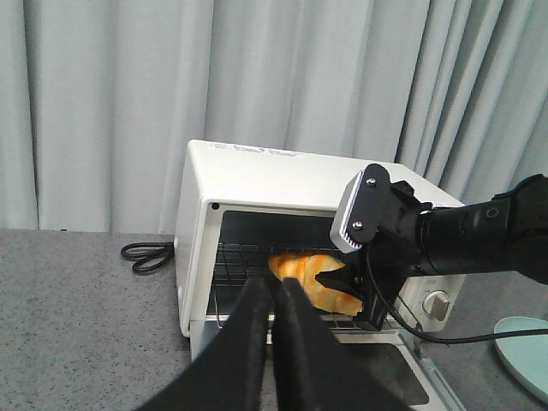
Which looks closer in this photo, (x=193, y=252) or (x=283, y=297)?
(x=283, y=297)

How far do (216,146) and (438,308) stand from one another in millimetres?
362

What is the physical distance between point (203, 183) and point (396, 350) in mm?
316

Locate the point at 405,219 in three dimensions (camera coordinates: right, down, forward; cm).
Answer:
(11.0, 2.6, 35.6)

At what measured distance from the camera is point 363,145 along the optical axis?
82.4 cm

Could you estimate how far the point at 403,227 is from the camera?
353 mm

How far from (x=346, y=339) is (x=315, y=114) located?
15.31 inches

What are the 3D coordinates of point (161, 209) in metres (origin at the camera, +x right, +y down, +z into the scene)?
(-0.194, 0.036, 0.724)

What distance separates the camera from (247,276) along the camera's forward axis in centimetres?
61.2

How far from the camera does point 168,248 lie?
26.46 inches

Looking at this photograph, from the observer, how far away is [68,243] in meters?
0.657

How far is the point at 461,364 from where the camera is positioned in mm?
575

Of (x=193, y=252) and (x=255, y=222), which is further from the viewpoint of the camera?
(x=255, y=222)

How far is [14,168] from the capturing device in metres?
0.632

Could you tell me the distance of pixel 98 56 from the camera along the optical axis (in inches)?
23.98

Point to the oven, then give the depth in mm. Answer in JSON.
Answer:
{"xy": [256, 171], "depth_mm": 524}

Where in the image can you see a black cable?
(145, 254)

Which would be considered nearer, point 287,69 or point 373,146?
point 287,69

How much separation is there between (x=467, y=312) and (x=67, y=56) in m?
0.726
